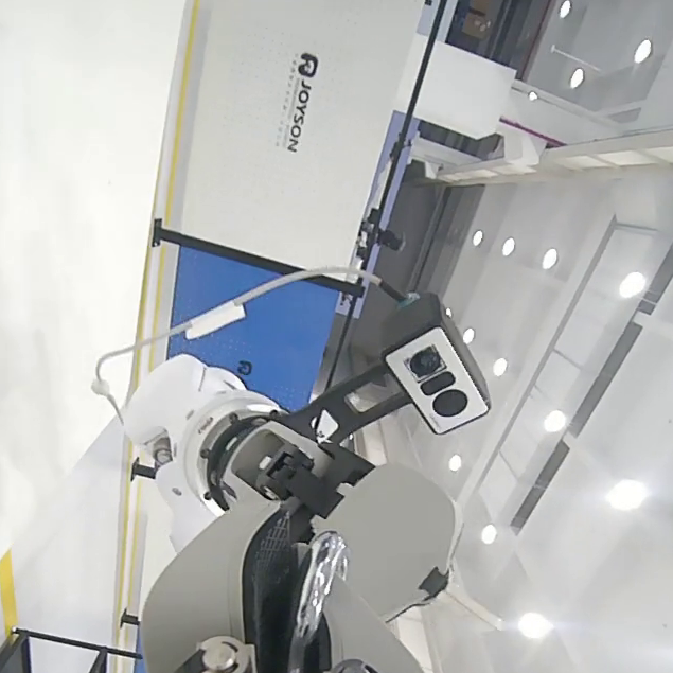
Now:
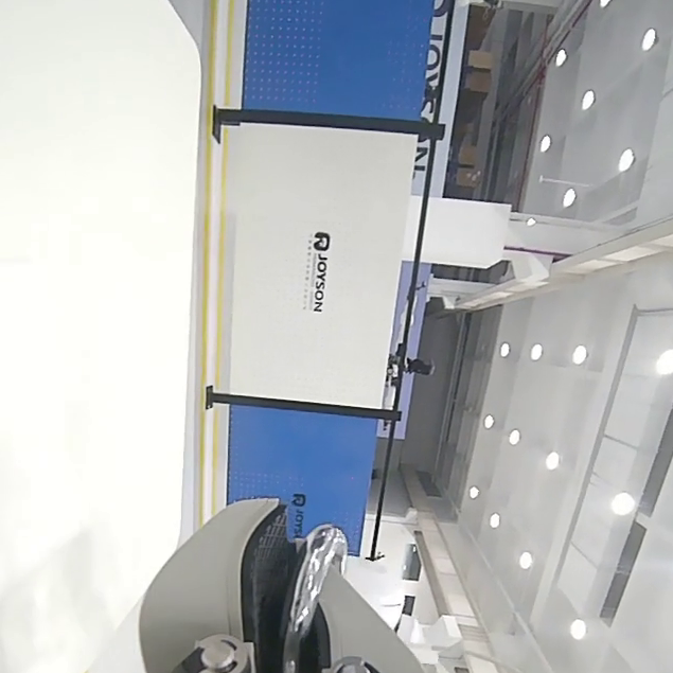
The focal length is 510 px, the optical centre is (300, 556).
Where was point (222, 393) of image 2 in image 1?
[171, 231]
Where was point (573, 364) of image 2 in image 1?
[541, 267]
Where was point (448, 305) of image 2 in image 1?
[429, 174]
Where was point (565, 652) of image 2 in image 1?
[473, 553]
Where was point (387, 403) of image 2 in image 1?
[351, 275]
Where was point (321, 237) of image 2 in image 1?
[308, 60]
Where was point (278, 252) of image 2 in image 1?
[255, 67]
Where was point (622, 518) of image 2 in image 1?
[551, 435]
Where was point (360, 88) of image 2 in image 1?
out of view
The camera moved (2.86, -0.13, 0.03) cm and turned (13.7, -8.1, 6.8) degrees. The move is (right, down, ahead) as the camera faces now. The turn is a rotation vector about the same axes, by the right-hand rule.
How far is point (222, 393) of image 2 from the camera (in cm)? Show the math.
Match in image 1: (171, 231)
Lens distortion: too large to triangulate
Estimated depth ~ 318.7 cm
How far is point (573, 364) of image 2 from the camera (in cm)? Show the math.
Match in image 1: (541, 267)
Lens distortion: too large to triangulate
Estimated depth ~ 984.3 cm
